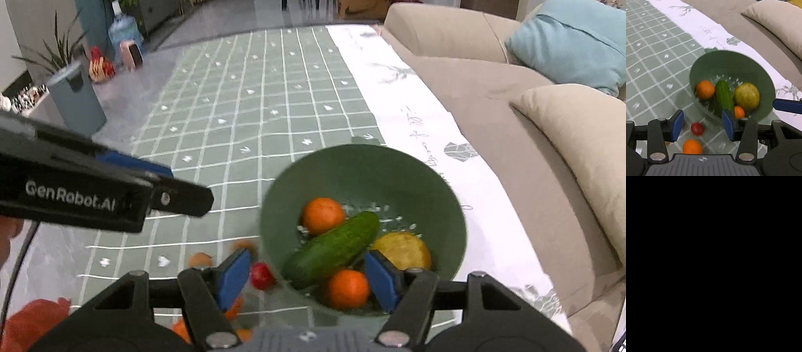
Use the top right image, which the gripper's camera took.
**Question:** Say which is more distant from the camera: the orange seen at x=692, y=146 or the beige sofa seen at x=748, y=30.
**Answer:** The beige sofa, I'd say.

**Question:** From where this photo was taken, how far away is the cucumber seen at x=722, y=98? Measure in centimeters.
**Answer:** 30.5 centimeters or so.

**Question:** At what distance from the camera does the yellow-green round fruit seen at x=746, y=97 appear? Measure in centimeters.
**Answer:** Maybe 32.4 centimeters.

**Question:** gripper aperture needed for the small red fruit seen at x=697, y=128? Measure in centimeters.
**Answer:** It measures about 3.0 centimeters.

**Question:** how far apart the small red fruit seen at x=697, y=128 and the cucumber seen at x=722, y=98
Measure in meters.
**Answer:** About 0.080 meters, straight-line.

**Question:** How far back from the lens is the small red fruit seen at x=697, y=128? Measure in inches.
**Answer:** The small red fruit seen at x=697, y=128 sits about 11.6 inches away.

